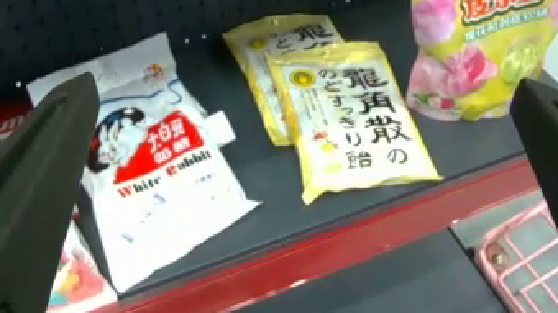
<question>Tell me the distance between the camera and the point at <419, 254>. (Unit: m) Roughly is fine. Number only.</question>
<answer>0.90</answer>
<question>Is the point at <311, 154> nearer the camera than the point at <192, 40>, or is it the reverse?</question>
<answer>point at <311, 154></answer>
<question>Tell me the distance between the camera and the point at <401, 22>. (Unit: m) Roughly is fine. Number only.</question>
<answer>0.66</answer>
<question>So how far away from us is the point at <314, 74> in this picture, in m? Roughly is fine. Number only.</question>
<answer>0.56</answer>
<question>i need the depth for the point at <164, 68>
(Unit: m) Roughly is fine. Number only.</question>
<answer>0.53</answer>
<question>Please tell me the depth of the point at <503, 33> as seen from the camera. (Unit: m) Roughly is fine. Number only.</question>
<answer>0.51</answer>
